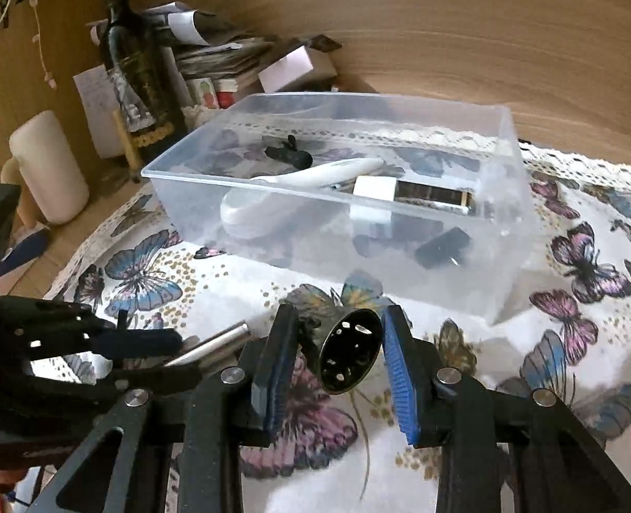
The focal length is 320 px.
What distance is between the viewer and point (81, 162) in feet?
1.210

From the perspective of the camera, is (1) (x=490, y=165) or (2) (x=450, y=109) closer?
(2) (x=450, y=109)

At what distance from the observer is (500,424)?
2.46 inches

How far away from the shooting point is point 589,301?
0.517 ft

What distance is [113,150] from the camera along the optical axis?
0.416 metres

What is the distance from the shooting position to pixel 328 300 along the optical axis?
0.200 meters

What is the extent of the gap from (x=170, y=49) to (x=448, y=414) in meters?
0.416

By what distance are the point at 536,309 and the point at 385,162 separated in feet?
0.654

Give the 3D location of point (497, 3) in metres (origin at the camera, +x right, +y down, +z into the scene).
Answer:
(0.194, -0.274, 0.224)

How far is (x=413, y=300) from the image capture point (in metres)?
0.189

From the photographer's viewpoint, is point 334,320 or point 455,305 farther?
point 455,305

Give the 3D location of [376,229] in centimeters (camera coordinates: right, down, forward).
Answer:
(3.1, -1.3, 15.9)

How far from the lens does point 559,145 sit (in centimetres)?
30.1

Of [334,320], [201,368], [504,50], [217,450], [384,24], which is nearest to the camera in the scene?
[217,450]

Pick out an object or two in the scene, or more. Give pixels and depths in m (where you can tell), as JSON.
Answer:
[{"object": "small black perforated cup", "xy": [347, 351], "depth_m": 0.117}, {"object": "cream cylinder", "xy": [48, 163]}, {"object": "clear plastic box", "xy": [501, 226]}, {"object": "rod", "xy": [221, 341], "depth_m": 0.178}, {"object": "dark wine bottle", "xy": [131, 59], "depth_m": 0.266}]

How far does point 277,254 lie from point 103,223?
0.239 meters

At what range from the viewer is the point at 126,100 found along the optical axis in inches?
11.60

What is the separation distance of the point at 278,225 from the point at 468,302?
0.120 metres
